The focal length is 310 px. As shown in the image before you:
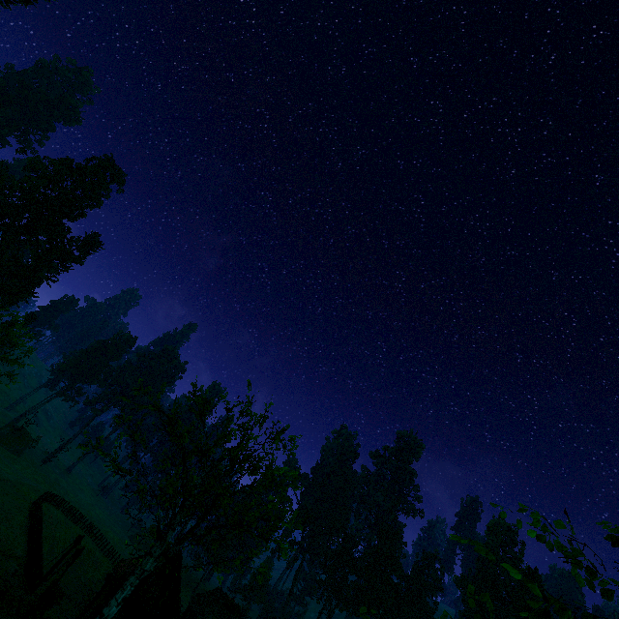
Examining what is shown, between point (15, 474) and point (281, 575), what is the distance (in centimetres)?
6619

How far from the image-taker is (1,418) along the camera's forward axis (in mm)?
67562

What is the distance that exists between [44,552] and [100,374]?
164 feet

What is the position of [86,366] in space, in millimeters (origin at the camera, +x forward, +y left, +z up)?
(73812, 53168, -13494)

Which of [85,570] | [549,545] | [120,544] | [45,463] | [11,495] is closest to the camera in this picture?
[549,545]

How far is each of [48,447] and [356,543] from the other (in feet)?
257

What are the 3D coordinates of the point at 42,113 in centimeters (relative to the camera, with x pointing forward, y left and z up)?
(7969, 6885, 5043)

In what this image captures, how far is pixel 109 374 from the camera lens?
7706 cm

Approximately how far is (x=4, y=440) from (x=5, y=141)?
233 ft

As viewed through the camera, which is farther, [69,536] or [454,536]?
[69,536]

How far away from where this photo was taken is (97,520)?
59.8 m

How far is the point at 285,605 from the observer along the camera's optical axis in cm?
5991

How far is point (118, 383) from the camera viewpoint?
7775cm

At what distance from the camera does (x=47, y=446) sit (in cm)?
7819

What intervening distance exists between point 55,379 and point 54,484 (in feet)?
103

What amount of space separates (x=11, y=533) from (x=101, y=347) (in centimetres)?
5583

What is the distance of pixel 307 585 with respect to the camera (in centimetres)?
7862

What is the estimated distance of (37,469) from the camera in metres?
57.8

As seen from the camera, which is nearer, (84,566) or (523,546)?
(84,566)

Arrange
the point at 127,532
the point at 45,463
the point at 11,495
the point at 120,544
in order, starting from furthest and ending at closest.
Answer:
the point at 127,532 → the point at 45,463 → the point at 120,544 → the point at 11,495

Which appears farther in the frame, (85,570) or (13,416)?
(13,416)

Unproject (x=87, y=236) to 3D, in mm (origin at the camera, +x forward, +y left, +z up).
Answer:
(63625, 45631, 15012)

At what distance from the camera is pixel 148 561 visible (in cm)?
1672
